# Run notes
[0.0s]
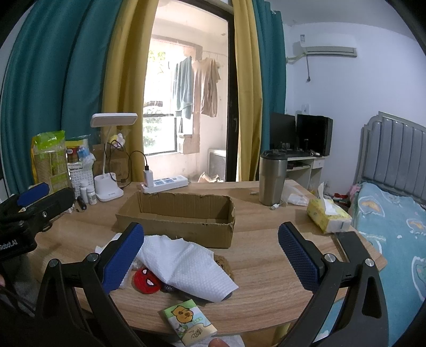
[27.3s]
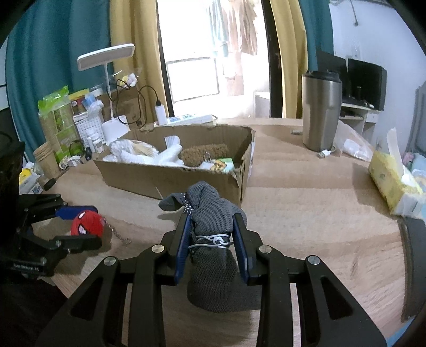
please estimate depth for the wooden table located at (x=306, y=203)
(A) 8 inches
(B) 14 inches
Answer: A
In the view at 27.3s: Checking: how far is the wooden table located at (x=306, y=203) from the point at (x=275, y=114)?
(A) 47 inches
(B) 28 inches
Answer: A
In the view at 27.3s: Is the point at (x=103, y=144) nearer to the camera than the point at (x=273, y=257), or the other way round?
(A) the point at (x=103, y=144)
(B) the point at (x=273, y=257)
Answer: B
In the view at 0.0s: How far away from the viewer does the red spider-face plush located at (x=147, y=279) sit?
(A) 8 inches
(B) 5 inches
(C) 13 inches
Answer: A
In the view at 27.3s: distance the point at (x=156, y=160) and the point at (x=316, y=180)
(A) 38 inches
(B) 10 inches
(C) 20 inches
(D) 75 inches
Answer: B
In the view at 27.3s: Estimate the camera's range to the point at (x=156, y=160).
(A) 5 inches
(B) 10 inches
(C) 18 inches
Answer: B
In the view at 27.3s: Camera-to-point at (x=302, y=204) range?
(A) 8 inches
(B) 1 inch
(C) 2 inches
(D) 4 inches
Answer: A
